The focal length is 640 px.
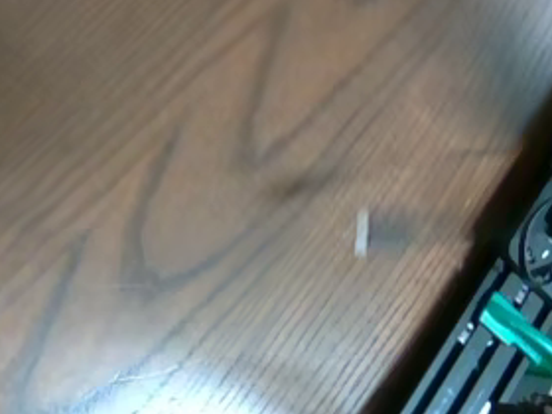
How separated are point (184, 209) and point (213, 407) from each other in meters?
0.113

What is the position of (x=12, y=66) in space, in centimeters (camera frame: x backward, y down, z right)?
(-33.6, -7.7, -14.4)

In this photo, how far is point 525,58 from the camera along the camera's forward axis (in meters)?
0.481

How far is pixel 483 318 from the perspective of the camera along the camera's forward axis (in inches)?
16.24

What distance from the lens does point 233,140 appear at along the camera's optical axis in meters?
0.384

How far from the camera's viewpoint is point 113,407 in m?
0.339

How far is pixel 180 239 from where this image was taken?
364 mm

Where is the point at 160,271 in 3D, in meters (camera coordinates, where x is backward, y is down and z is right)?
(-0.357, 0.036, -0.065)

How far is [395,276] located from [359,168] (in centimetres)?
7.3

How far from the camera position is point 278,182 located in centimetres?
39.3

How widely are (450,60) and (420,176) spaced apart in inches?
3.42

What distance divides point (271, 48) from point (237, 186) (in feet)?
0.297

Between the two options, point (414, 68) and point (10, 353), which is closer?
point (10, 353)

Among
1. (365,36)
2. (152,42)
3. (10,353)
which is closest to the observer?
(10,353)

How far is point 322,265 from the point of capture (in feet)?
1.307

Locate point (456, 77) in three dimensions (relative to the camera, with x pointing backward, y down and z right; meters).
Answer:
(-0.455, -0.089, 0.123)

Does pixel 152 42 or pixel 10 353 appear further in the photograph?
pixel 152 42

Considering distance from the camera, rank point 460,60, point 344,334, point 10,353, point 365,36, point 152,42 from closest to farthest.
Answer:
point 10,353, point 152,42, point 344,334, point 365,36, point 460,60

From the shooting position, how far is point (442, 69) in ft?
1.479

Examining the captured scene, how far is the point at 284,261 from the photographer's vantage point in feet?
1.273

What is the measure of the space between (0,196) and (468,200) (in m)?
0.299

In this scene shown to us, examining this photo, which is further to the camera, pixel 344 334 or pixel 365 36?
pixel 365 36

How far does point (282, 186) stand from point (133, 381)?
5.66 inches
